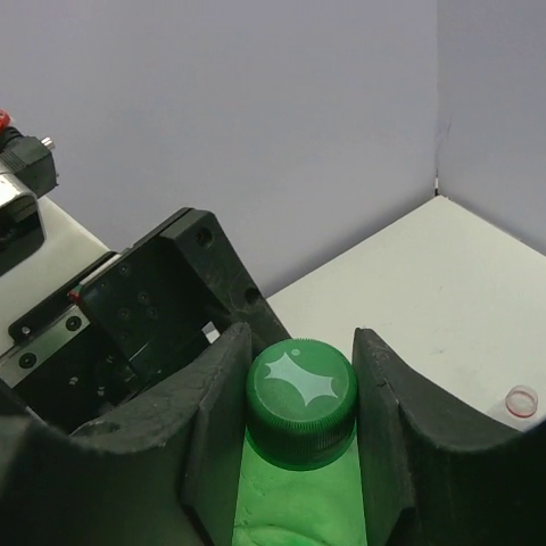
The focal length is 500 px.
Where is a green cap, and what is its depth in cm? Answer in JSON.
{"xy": [302, 383], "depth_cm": 12.4}
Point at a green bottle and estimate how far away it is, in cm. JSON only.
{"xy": [298, 495], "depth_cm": 12.4}
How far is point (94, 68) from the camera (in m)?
0.560
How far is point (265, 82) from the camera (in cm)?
69.0
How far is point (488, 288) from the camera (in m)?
0.844
